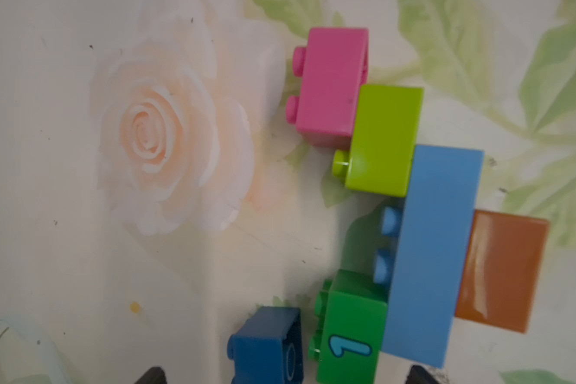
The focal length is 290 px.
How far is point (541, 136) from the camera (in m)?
0.11
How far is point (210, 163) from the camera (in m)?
0.14
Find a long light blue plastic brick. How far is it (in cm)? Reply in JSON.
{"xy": [437, 216], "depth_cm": 9.1}
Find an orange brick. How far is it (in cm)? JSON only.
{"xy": [504, 259], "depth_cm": 8.9}
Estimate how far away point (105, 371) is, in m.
0.17
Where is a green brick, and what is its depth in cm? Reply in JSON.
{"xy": [351, 302], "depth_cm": 10.3}
